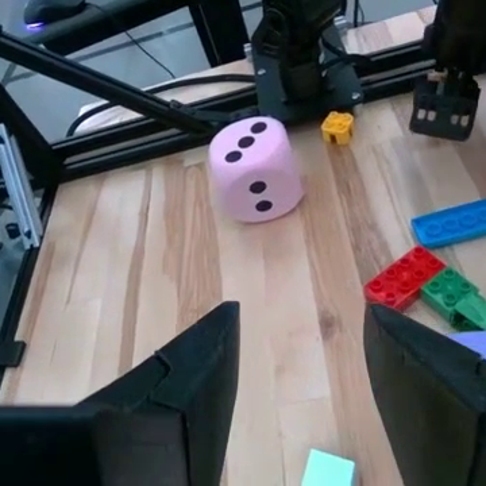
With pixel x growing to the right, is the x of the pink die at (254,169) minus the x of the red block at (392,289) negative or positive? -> negative
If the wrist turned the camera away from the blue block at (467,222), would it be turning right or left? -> left
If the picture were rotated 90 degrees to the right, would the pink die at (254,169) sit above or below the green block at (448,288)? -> above
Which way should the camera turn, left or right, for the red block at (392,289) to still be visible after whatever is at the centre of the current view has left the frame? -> right
